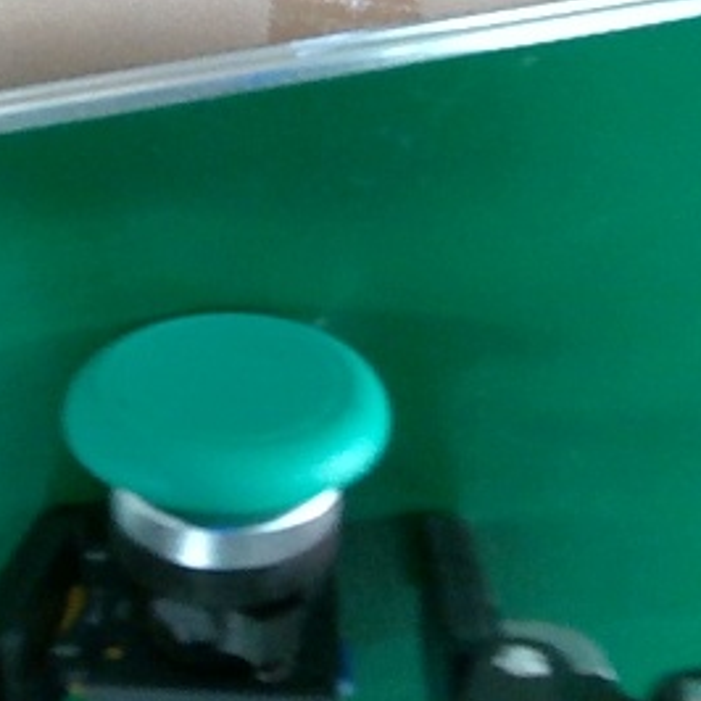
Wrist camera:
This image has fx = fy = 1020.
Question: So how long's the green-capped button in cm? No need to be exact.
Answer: 4

